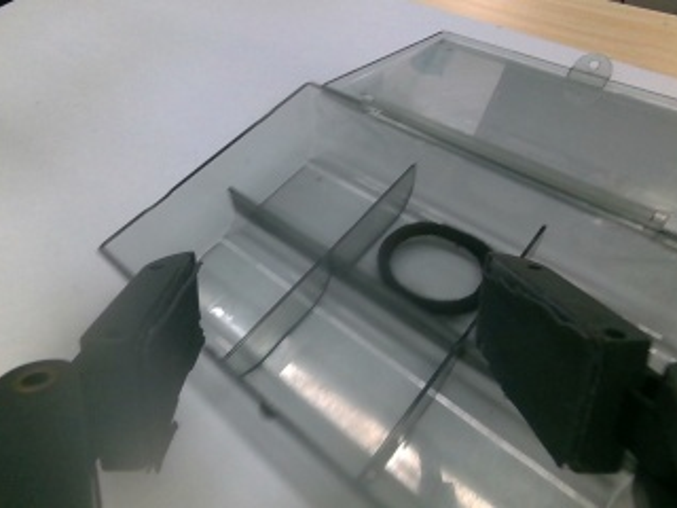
Quick one: depth of the point at (606, 415)?
=> 7.2 cm
Under 9 cm from the camera, the point at (413, 310)? Answer yes or no.
=> no
How far off is the point at (502, 329) from whoever took this picture?
=> 9.3 cm
Determine the distance from the point at (337, 475) to the point at (502, 329).
=> 9.4 cm
Could you estimate how much farther the point at (656, 134) is from the camera than the point at (337, 475)?
=> 7.9 cm
